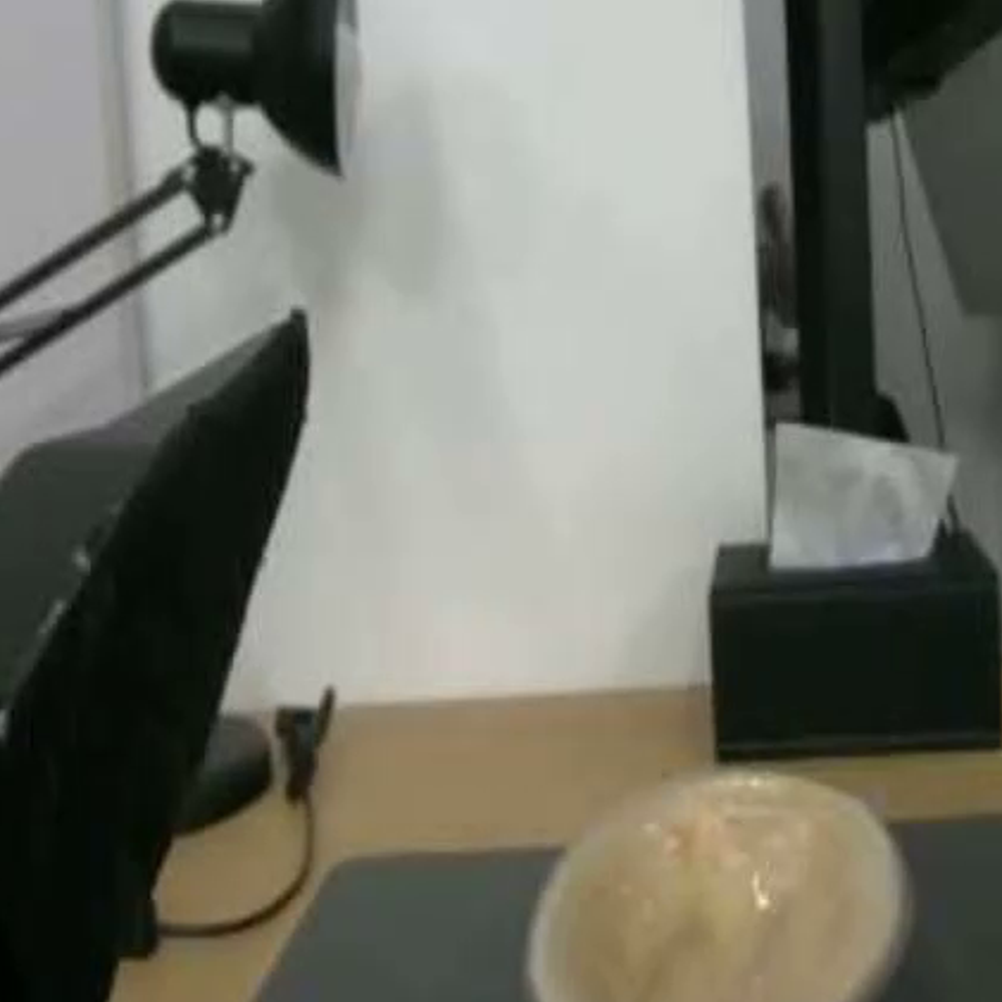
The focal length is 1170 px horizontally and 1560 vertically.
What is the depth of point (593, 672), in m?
0.972
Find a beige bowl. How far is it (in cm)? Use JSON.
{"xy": [719, 924], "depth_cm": 54.5}
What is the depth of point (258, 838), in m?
0.765
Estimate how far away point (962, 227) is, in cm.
221.6
